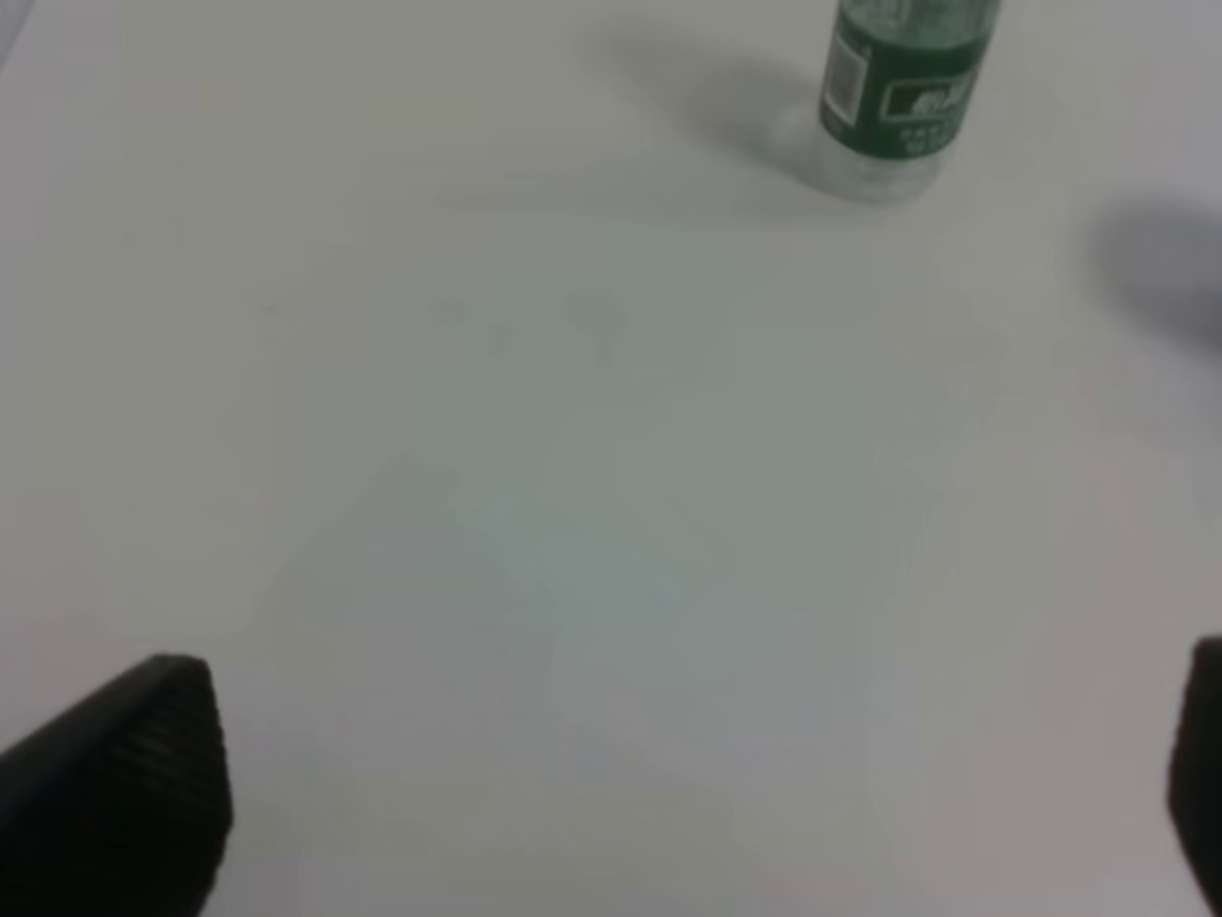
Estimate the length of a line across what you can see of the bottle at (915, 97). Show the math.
True span ≈ 5.0 cm
Endpoints: (826, 78), (966, 108)
Apparent span = √((966 − 826)² + (108 − 78)²) = 143 px
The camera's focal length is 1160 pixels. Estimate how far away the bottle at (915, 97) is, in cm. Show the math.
Distance = focal length × true span / apparent span = 1160 × 5.0 / 143 = 40.6 cm
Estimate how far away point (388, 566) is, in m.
0.344
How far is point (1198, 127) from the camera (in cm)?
47.9
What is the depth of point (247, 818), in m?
0.295
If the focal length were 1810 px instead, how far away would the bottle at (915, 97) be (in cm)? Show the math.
Distance = focal length × true span / apparent span = 1810 × 5.0 / 143 = 63.3 cm
